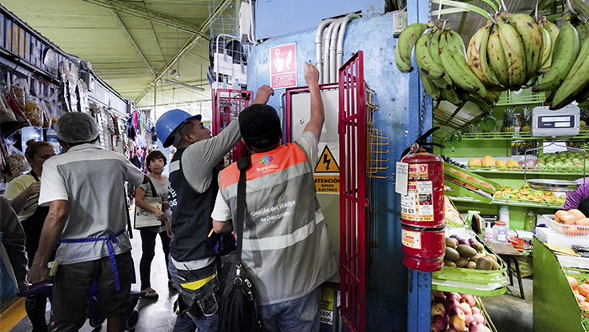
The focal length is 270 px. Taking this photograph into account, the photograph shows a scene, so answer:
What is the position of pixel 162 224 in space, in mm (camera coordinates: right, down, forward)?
(-1601, 716, 3258)

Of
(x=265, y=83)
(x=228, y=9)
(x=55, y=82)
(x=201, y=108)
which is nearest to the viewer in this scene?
(x=265, y=83)

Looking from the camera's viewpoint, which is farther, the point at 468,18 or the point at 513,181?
the point at 513,181

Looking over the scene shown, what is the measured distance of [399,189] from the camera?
1409mm

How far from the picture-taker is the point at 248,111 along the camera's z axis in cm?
140

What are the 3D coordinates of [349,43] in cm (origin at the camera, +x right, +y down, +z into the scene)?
(42, -95, 206)

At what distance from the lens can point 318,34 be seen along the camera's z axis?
2.07 metres

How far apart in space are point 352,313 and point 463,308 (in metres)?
1.06

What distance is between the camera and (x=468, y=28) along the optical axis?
1657mm

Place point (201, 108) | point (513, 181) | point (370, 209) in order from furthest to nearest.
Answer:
point (201, 108) → point (513, 181) → point (370, 209)

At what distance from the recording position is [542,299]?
238cm

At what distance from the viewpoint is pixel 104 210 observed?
1978 millimetres

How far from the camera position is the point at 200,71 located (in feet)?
37.7

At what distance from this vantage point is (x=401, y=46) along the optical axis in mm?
1358

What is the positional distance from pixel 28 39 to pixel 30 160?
164cm

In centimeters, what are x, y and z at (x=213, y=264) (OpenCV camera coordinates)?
(-53, 64, 175)

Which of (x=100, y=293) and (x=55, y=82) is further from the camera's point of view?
(x=55, y=82)

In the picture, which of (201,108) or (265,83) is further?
(201,108)

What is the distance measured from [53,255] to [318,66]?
306 centimetres

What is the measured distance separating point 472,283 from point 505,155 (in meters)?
4.44

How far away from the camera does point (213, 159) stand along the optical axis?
5.28ft

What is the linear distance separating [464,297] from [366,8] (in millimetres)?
2557

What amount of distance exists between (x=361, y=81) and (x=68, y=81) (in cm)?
427
